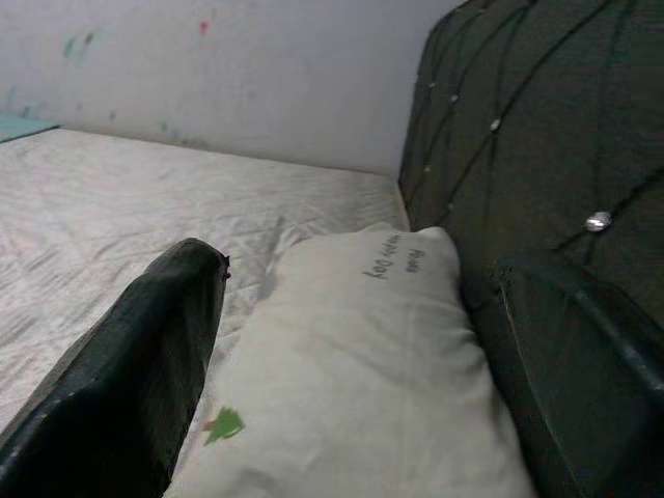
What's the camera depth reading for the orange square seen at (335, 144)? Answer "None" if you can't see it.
None
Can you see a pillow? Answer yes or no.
yes
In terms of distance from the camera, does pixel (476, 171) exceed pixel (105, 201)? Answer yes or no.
no
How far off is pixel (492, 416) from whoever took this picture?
The camera is 0.382 m from pixel (492, 416).
